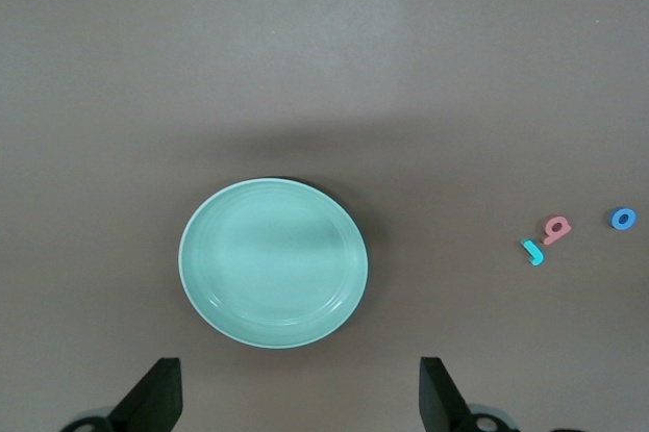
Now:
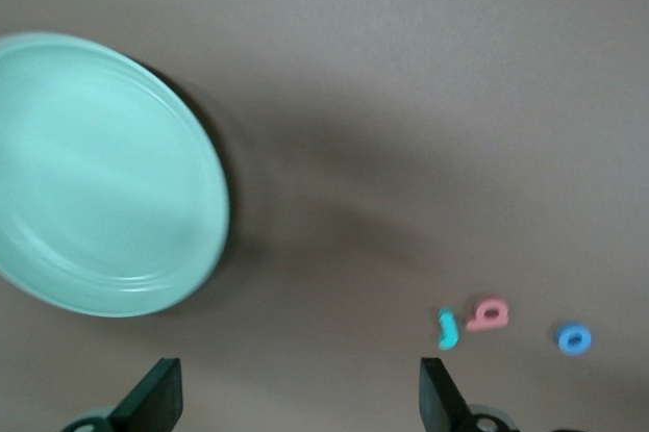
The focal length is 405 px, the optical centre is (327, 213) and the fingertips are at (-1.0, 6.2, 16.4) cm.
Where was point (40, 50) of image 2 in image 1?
[219, 197]
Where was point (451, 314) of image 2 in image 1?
[529, 240]
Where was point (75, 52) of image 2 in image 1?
[239, 189]
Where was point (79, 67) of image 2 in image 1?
[242, 196]
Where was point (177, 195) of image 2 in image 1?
[324, 246]
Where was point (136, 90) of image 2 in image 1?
[278, 193]
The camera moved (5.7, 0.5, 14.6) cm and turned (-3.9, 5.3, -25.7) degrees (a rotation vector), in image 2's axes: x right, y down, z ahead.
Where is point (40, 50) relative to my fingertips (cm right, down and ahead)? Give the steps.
Match in image 1: (219, 197)
Lens distortion: small
Corrected for the turn = (219, 197) rotated by (3.9, -5.3, 25.7) degrees = (203, 114)
Disparity in x = 203 - 40 = 163 px
Pixels from centre = 203 - 327 = -124 px
Depth = (focal length · move right - pixels from centre · move ahead) / disparity = (405 · 5.7 - (-124) · 14.6) / 163 = (2308.5 - (-1810.4)) / 163 = 4118.9 / 163 = 25.3 cm
Right of the camera ≈ -18.2 cm
Down from the camera ≈ -10.3 cm
From the fingertips = (right, down, depth) - fingertips = (-18.2, -10.3, 25.3) - (-1.0, 6.2, 16.4) = (-17.2, -16.5, 8.9) cm
Between the fingers? no
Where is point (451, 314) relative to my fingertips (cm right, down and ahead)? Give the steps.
Match in image 1: (529, 240)
Lens distortion: small
Corrected for the turn = (529, 240) rotated by (3.9, -5.3, 25.7) degrees = (460, 286)
Disparity in y = 286 - 314 = -28 px
Pixels from centre = 286 - 213 = 73 px
Depth = (focal length · move down - pixels from centre · move ahead) / disparity = (405 · 0.5 - 73 · 14.6) / (-28) = (202.5 - 1065.8) / (-28) = -863.3 / (-28) = 30.8 cm
Right of the camera = (x - centre x) · depth / focal length = (451 - 327) · 30.8 / 405 = 9.4 cm
Down from the camera = (y - centre y) · depth / focal length = (314 - 213) · 30.8 / 405 = 7.7 cm
From the fingertips = (right, down, depth) - fingertips = (9.4, 7.7, 30.8) - (-1.0, 6.2, 16.4) = (10.4, 1.5, 14.4) cm
Between the fingers? no
